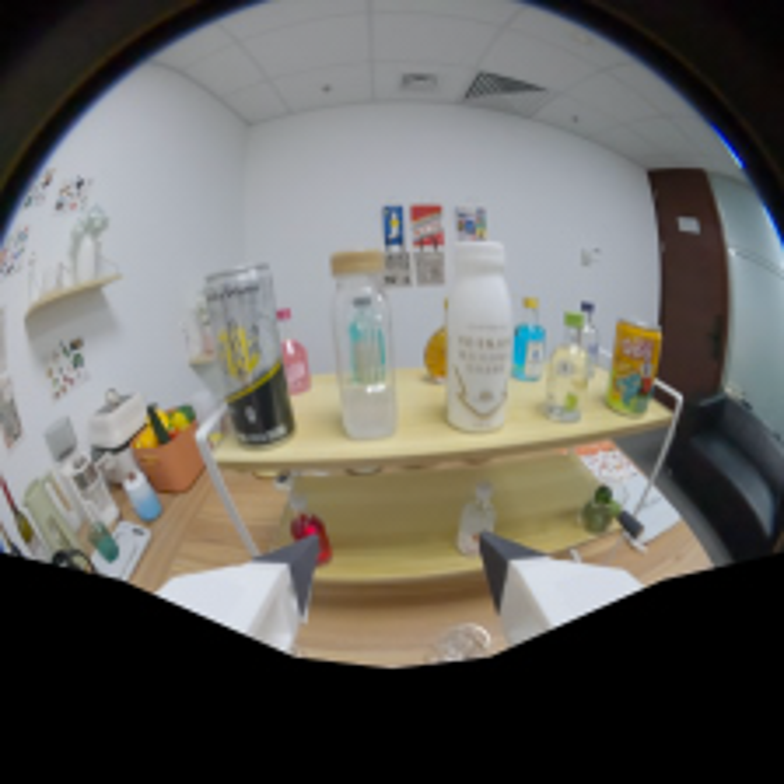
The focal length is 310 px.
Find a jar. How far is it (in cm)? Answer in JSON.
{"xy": [362, 306], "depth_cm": 20.6}
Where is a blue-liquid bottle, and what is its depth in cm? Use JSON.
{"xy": [530, 355], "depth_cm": 32.5}
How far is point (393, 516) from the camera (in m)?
0.383
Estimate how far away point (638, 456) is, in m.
1.722
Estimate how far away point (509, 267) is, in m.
1.890
